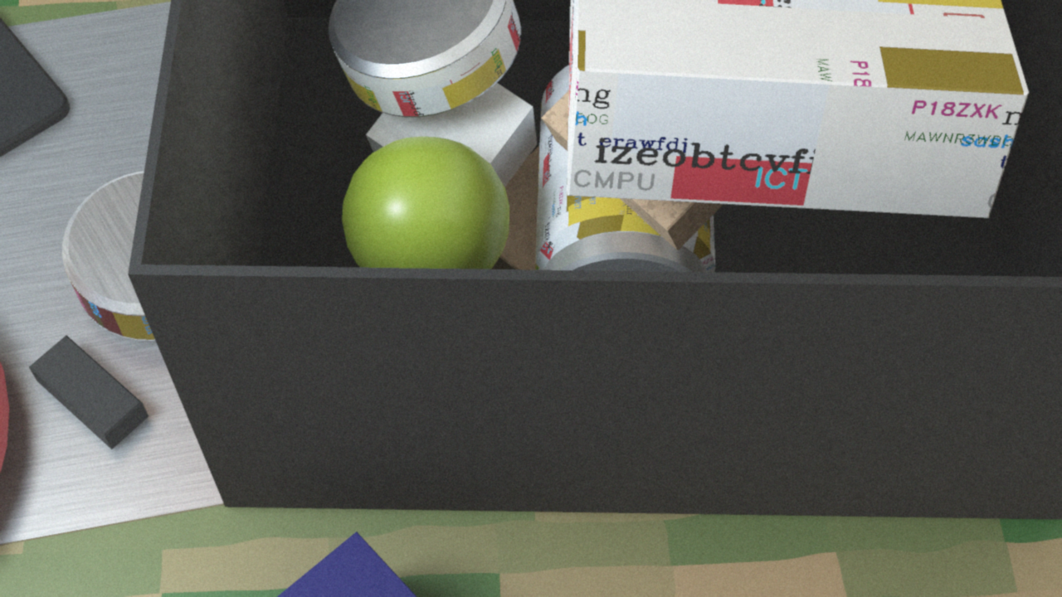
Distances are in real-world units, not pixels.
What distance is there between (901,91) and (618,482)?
240 millimetres

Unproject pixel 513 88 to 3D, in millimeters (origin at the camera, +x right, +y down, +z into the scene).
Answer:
(-10, -116, 916)

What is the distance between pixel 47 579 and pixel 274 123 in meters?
0.270

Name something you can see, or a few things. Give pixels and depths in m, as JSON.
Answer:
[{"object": "block", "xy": [89, 391], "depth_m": 0.809}]

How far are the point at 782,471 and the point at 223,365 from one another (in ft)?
0.838

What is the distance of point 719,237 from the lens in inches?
34.20

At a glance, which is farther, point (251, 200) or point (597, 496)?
point (251, 200)

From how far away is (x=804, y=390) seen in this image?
680 millimetres

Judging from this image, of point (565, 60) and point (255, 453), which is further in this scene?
point (565, 60)

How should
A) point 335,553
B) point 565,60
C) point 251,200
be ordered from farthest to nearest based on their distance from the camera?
1. point 565,60
2. point 251,200
3. point 335,553

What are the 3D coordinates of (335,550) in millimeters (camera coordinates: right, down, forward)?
(-85, 110, 725)

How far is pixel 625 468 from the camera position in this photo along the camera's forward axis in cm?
75.0

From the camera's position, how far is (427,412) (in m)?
0.703

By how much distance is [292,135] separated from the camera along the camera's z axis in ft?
2.956

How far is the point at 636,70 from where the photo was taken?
61.3 cm

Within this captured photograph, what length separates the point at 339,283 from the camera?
610 mm

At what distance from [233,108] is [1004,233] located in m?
0.400

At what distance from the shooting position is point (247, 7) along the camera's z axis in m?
0.816
